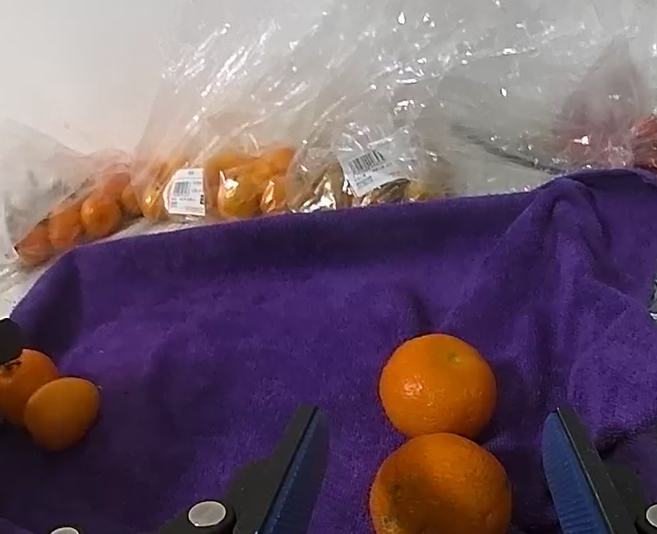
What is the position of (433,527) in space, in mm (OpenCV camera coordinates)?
(25, 67, 116)

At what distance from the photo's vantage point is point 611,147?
0.25 m

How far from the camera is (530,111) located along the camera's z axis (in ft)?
0.86

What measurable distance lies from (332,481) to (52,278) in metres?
0.25

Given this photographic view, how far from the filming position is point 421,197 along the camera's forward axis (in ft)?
1.02

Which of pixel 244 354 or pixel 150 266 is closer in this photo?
pixel 244 354

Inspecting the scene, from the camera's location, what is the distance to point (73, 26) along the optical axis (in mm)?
452

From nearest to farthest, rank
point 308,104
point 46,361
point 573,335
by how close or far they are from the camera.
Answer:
1. point 573,335
2. point 46,361
3. point 308,104

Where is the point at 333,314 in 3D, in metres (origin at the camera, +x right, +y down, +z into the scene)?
(0.002, 0.023, 0.252)

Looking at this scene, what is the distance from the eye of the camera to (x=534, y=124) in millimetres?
267

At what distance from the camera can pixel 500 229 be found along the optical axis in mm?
242

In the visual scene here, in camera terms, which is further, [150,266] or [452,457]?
[150,266]

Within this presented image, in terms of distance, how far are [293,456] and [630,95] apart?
0.836 feet

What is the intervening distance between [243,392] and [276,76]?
0.25 meters

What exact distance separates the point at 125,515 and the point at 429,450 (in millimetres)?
132

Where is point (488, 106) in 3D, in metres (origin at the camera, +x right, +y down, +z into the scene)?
(0.089, -0.094, 0.272)

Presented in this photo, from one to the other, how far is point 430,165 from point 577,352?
0.18 metres

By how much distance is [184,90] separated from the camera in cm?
39.5

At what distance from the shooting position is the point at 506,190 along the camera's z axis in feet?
0.97

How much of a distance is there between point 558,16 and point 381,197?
0.507 feet

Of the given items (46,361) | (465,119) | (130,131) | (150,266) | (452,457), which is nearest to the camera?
(452,457)

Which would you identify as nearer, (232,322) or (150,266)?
(232,322)

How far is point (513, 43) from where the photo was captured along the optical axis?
241 millimetres
